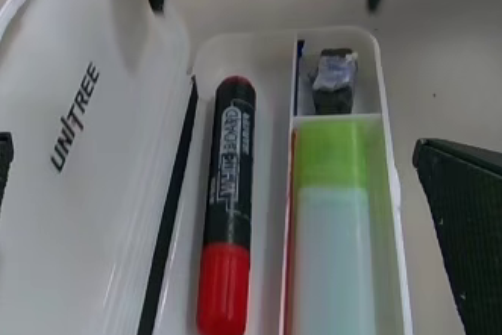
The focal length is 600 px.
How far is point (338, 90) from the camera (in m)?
0.255
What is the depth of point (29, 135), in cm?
16.8
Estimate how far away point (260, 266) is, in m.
0.213
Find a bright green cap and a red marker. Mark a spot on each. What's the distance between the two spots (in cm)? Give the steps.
Bright green cap: at (329, 149), depth ≈ 23.9 cm
Red marker: at (225, 259), depth ≈ 20.4 cm
Difference in the image plane ≈ 5.8 cm
Depth difference = 23.9 - 20.4 = 3.5 cm
Total distance = sqrt(difference in the image plane^2 + depth difference^2) = sqrt(5.8^2 + 3.5^2) = 6.8 cm
